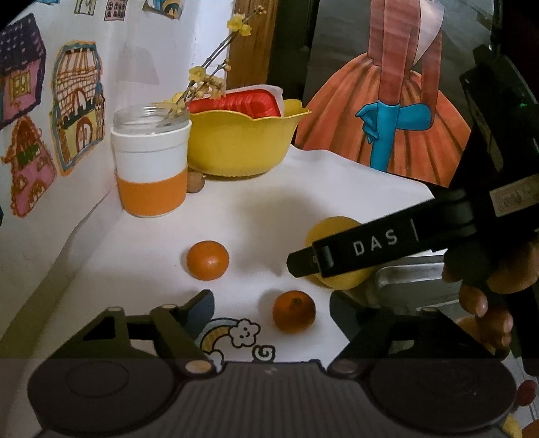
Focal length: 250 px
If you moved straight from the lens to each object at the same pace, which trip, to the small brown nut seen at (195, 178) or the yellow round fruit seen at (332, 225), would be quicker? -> the yellow round fruit
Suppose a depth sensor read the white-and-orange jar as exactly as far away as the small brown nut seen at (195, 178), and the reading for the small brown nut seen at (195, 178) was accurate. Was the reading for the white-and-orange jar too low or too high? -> too high
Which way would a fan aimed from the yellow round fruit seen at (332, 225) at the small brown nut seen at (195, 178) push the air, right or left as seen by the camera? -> left
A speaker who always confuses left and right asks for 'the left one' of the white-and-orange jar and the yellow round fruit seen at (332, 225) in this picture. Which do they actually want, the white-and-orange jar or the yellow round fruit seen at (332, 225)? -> the yellow round fruit
